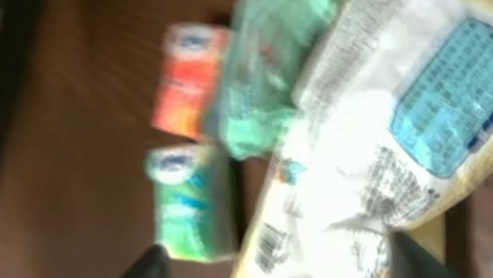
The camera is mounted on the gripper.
Question: What's the physical length of the green packet at (188, 171)? A rough figure will do.
Answer: About 7cm.

Question: Do you know how wide the green packet at (188, 171) is? A rough figure will do.
Answer: About 5cm.

Question: Where along the depth axis is the green packet at (188, 171), counting from the camera? A rough figure will do.
Answer: About 28cm.

